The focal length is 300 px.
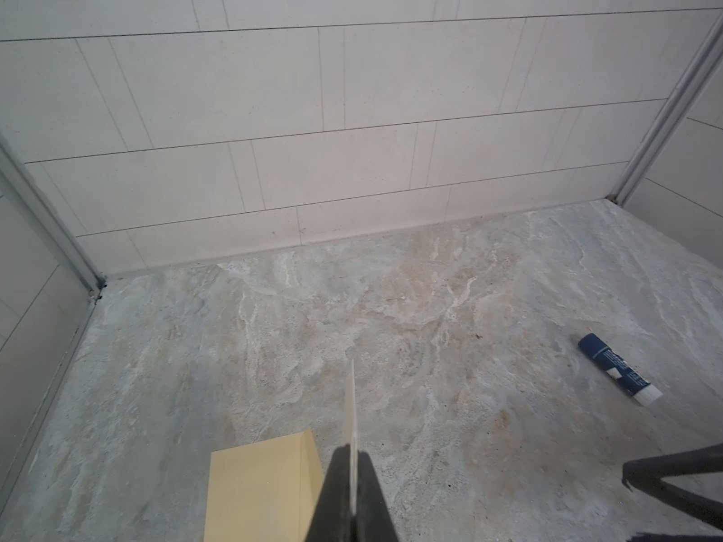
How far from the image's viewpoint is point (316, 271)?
1.856ft

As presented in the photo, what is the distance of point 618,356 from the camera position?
0.424m

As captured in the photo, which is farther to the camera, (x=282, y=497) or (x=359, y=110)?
(x=359, y=110)

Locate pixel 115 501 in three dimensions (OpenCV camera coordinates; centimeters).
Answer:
(-26.4, 23.0, 29.7)

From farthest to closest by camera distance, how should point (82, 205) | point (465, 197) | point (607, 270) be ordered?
point (465, 197) > point (607, 270) > point (82, 205)

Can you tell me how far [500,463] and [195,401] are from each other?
38.0 centimetres

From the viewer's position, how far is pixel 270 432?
35.5 cm

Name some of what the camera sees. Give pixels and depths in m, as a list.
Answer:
- blue-and-white glue stick (619,371): 0.412 m

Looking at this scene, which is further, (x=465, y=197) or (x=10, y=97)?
(x=465, y=197)

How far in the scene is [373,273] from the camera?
0.565 metres

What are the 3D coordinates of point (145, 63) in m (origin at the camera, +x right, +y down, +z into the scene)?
(-0.294, -0.263, 0.411)

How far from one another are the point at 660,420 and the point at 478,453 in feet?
0.792

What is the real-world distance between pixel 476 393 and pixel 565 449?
0.108 metres

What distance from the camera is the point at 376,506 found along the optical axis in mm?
67

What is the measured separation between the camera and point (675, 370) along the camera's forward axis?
44.1 centimetres

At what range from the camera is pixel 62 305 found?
487 millimetres

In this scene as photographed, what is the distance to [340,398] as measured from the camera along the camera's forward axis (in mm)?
390

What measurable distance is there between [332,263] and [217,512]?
38.9 cm
